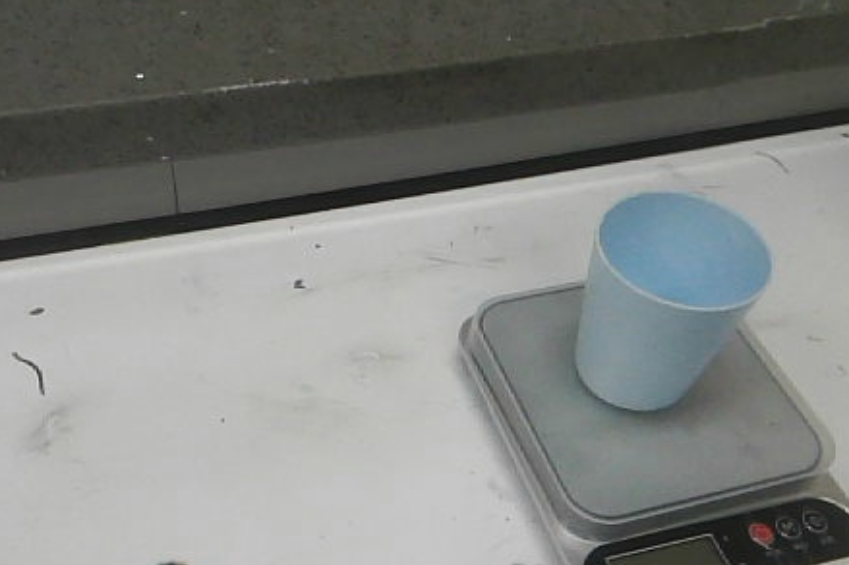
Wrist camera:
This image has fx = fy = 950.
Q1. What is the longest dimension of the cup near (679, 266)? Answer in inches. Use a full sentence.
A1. The longest measurement of the cup near (679, 266) is around 3.9 inches.

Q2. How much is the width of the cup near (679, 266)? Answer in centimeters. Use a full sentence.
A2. To fit around the cup near (679, 266), the fingers should spread 7.0 centimeters.

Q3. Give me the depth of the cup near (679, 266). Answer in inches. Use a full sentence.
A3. The camera is separated from the cup near (679, 266) by 17.6 inches.

